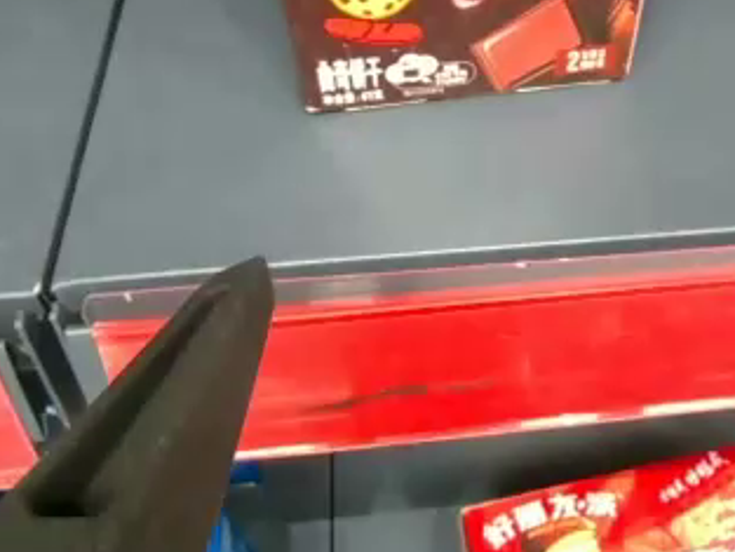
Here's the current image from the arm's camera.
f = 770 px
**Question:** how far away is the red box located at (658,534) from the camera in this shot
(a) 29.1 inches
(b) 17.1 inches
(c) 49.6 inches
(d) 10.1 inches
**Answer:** (b) 17.1 inches

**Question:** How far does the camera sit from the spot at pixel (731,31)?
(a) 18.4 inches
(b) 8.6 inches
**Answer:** (b) 8.6 inches

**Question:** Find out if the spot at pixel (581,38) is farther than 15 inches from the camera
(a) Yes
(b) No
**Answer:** (b) No

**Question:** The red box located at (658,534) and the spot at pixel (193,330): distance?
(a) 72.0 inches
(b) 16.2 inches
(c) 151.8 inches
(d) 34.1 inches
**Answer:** (b) 16.2 inches

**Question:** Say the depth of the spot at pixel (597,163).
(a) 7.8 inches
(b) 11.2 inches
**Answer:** (a) 7.8 inches

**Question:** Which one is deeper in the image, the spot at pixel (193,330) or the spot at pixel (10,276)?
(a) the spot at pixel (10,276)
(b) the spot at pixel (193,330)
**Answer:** (a) the spot at pixel (10,276)

